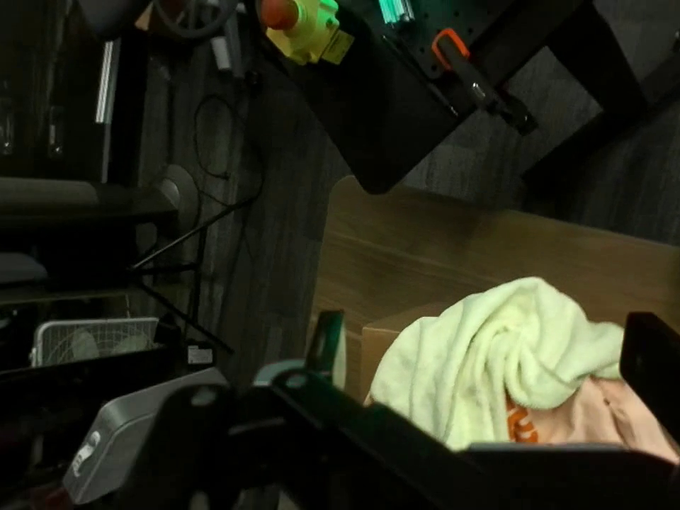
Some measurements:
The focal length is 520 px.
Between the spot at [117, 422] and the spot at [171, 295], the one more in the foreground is the spot at [117, 422].
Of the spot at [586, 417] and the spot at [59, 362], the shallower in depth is the spot at [586, 417].
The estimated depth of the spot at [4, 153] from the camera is 2.21 metres.
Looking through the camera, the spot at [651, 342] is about 0.14 metres away.
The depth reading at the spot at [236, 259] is 2.26 metres.
